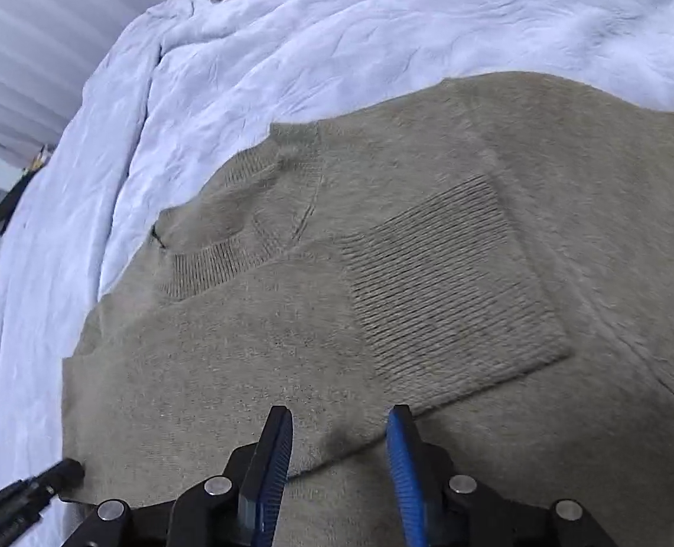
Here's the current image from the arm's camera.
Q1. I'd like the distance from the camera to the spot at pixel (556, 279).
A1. 11.6 centimetres

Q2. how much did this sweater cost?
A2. can't tell from the photo

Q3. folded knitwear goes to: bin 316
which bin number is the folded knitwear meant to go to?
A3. it should go to bin 316.

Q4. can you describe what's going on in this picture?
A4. a brownish knit sweater is lying on a white, wrinkled bed cover with one sleeve folded across its front. two black gripper fingers with blue inner pads reach in from the bottom, and part of another black gripper shows at the lower left.

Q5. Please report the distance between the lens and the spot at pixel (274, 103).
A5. 22.9 centimetres

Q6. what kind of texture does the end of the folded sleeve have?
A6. ribbed knit lines

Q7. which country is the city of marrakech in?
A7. morocco

